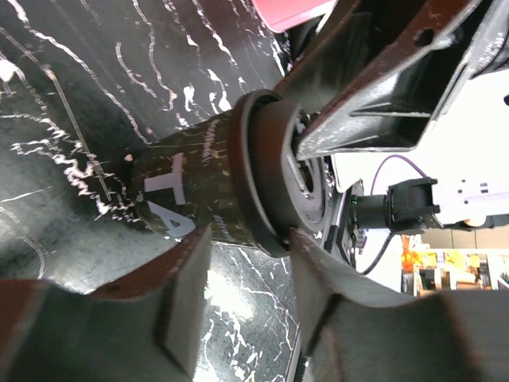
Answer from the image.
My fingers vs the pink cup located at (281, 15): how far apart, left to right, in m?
0.031 metres to the right.
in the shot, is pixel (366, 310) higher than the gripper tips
No.
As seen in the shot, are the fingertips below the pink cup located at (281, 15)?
Yes.
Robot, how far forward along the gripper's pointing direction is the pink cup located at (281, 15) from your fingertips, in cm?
31.1 centimetres.
